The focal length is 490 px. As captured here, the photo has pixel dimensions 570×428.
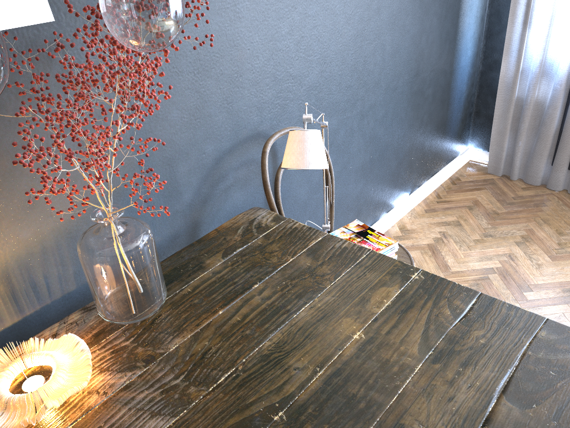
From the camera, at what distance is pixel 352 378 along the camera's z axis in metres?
1.06

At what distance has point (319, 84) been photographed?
202 cm

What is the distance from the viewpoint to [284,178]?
2.04 metres

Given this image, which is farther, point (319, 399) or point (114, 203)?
point (114, 203)

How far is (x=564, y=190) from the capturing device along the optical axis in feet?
10.2

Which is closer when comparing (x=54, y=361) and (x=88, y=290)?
(x=54, y=361)

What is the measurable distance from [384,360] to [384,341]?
2.3 inches

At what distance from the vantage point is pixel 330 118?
2.16 metres

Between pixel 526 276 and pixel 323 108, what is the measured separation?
4.31 ft

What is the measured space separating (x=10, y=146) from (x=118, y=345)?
0.54 metres

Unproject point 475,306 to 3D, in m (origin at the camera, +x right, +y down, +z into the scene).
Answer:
(0.47, 0.21, 1.22)

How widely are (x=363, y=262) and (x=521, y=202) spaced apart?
2.04 m

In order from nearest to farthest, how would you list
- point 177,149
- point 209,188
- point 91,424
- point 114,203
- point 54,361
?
point 91,424
point 54,361
point 114,203
point 177,149
point 209,188

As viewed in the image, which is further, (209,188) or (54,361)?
(209,188)

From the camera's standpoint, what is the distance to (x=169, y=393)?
3.47ft

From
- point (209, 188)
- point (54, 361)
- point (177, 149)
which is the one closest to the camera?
point (54, 361)

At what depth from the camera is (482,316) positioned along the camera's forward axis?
119 centimetres

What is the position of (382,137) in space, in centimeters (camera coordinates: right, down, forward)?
(51, -44, 257)

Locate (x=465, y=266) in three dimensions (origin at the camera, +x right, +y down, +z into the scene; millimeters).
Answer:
(924, 229, 2525)

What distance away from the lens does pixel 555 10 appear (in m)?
2.72

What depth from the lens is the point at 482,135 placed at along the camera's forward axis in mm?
3460

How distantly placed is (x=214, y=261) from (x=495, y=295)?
150 cm

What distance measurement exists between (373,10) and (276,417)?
71.0 inches
